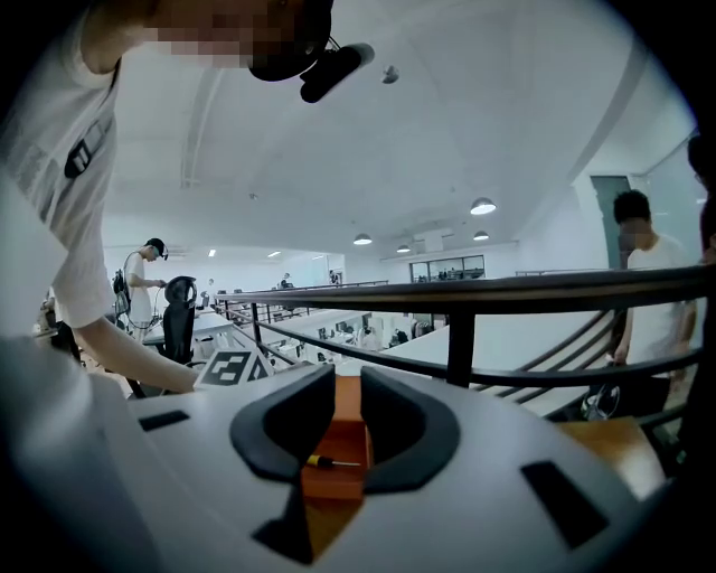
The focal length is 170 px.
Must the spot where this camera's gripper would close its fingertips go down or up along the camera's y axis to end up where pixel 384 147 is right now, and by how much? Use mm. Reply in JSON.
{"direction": "up", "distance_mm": 2510}

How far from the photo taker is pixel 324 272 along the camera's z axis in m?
6.109

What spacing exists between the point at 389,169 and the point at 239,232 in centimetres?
386.6

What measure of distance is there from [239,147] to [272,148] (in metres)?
0.554

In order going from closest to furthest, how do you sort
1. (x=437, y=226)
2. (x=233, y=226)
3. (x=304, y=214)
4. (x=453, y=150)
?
(x=453, y=150) < (x=233, y=226) < (x=304, y=214) < (x=437, y=226)

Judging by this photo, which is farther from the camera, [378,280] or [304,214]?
[378,280]

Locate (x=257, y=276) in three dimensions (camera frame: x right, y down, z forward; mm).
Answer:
(-3589, -334, 5768)

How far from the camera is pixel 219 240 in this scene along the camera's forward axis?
11.508 ft

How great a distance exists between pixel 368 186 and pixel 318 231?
2.097 metres

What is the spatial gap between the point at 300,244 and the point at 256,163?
250.2 cm

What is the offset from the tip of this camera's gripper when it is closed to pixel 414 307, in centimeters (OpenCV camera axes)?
(14.7, -0.3, 27.6)

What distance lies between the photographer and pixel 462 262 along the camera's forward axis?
588.8cm

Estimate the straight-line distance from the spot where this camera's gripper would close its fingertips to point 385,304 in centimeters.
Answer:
33.9

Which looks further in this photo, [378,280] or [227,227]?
[378,280]

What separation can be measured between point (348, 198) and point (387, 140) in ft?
6.259

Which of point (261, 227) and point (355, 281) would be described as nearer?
point (261, 227)

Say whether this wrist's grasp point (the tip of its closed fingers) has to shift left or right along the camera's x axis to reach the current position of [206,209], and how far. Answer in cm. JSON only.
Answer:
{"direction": "left", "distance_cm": 352.3}

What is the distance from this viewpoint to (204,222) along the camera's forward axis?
323.6 centimetres

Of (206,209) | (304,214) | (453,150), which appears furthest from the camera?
(304,214)

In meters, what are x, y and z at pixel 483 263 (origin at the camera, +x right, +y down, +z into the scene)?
(4.913, -0.856, 5.516)

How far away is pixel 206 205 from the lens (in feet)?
9.707

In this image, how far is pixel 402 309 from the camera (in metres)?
0.408

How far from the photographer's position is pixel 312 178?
3.208m

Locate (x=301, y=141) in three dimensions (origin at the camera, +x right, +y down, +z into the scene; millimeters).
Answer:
(-880, -2385, 2224)

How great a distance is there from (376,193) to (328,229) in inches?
76.83

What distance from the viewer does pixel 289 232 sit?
4468mm

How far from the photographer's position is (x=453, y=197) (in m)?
3.888
